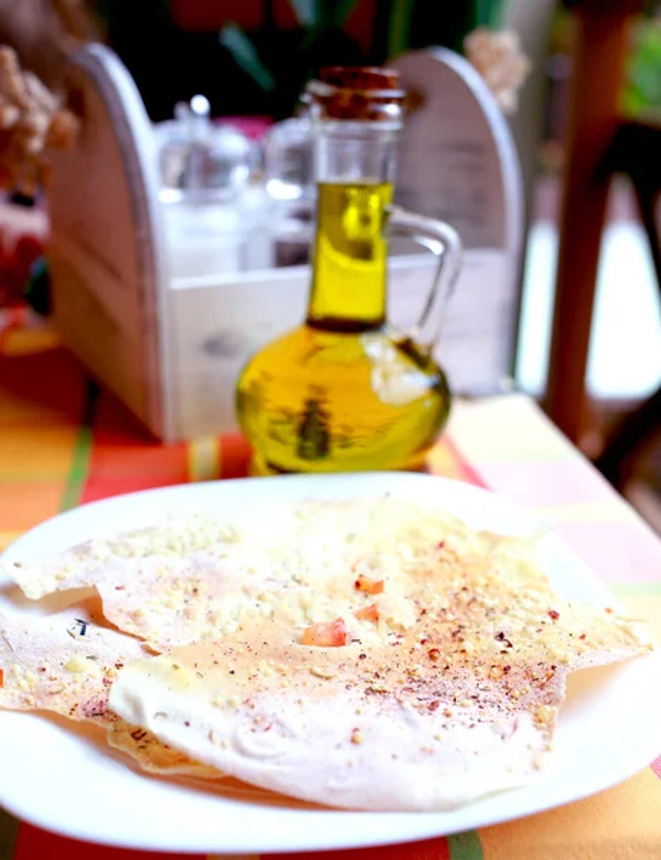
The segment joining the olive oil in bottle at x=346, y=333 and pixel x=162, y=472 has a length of 5 inches.
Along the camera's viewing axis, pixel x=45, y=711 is 18 inches out.
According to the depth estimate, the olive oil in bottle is 24 inches from the camera.
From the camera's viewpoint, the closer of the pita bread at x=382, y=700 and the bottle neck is the pita bread.
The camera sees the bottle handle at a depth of 25 inches.
